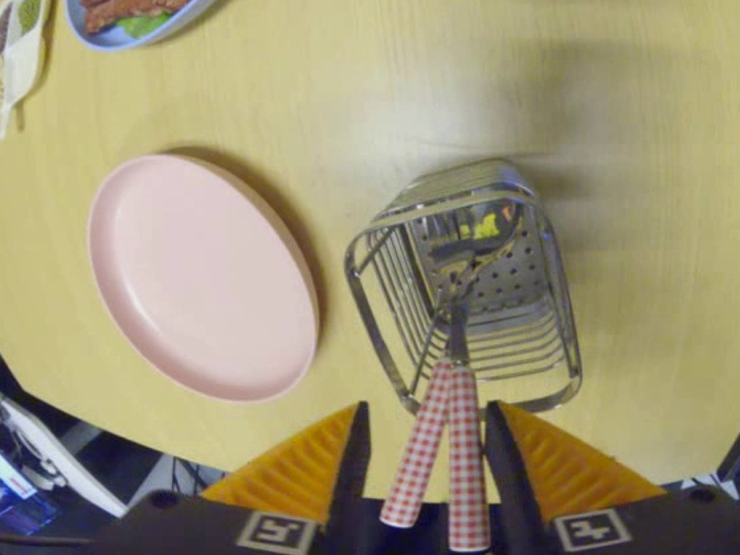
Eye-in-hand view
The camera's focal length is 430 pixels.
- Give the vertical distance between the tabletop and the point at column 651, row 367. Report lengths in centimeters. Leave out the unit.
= 0.0
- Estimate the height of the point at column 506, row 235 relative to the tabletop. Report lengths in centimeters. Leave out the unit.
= 1.6
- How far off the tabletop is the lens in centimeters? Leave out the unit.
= 23.8
